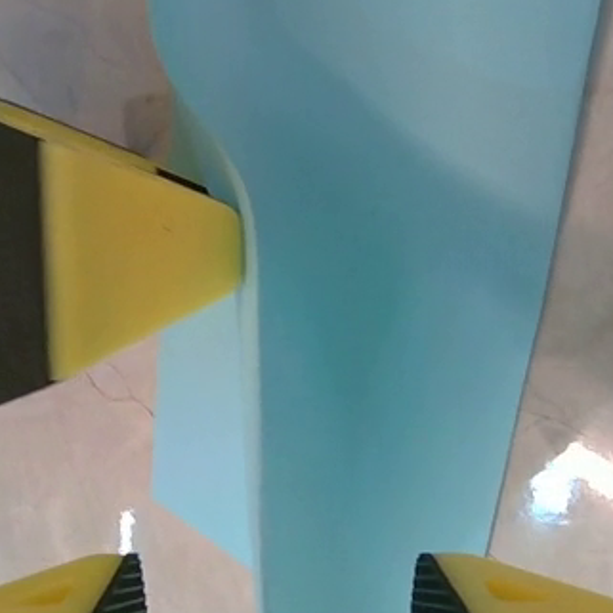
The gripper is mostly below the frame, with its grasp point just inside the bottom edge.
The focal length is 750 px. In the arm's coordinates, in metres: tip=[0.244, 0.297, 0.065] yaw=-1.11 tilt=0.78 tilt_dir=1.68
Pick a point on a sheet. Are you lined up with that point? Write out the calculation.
Sheet: pixel (428, 230)
Where the gripper would land if it went straight down: (491, 457)
Gap right in the picture: about -0.014 m
Gap up in the picture: about 0.039 m
Picture right, in the arm's axes = (cos(yaw), sin(yaw)) = (cos(-1.11), sin(-1.11)) = (0.445, -0.896)
Picture up, in the arm's axes = (-sin(yaw), cos(yaw)) = (0.896, 0.445)
Move = gap right * picture right + gap up * picture up = -0.014 * (0.445, -0.896) + 0.039 * (0.896, 0.445) = (0.029, 0.030) m
Target = tip + move = (0.244, 0.297) + (0.029, 0.030) = (0.273, 0.327) m
Distance to move = sqrt(0.029^2 + 0.030^2) = 0.042 m
Lined up (within 0.02 m)? 0.042 >= 0.02, so no
